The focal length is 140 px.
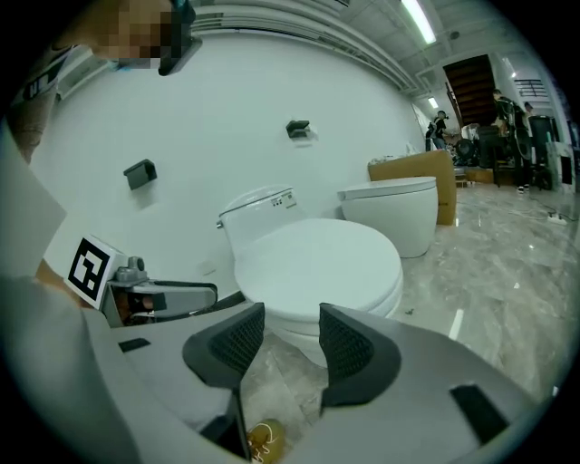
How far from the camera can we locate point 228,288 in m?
0.85

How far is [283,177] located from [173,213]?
0.76m

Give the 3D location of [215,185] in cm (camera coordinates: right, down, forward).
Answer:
(-46.3, -29.4, 76.4)

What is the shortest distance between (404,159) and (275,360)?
1.73 meters

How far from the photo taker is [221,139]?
741 mm

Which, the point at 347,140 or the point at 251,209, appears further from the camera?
the point at 347,140

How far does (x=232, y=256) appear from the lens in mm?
847

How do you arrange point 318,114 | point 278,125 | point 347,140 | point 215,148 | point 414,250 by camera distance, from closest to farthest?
point 414,250, point 215,148, point 278,125, point 318,114, point 347,140

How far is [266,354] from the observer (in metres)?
0.47

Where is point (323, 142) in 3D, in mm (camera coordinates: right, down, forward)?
(289, -792, 1063)

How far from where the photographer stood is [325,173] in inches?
43.13

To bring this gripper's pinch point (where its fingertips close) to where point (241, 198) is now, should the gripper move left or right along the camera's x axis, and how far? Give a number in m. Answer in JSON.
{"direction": "left", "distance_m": 0.204}

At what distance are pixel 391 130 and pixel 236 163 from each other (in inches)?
95.25

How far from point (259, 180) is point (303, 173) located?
348 millimetres

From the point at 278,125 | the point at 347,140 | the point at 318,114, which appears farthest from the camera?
the point at 347,140

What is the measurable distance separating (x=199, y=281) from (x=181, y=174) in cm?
67.9

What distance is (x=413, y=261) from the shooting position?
658 millimetres

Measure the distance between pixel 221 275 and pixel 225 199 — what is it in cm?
49.1

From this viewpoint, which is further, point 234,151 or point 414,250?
point 234,151

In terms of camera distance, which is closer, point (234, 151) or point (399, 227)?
point (399, 227)

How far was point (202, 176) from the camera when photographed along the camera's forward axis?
28.56 inches

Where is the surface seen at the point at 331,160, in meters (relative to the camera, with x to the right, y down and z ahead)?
(0.365, -0.640, 1.111)

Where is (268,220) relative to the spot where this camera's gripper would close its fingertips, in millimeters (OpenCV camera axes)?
(-88, -107, 494)

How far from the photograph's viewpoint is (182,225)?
703 millimetres

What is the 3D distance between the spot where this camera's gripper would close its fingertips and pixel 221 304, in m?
0.97

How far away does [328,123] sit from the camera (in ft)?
3.52

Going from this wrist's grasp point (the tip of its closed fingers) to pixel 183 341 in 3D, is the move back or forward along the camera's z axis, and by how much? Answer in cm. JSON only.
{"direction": "back", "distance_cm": 6.3}
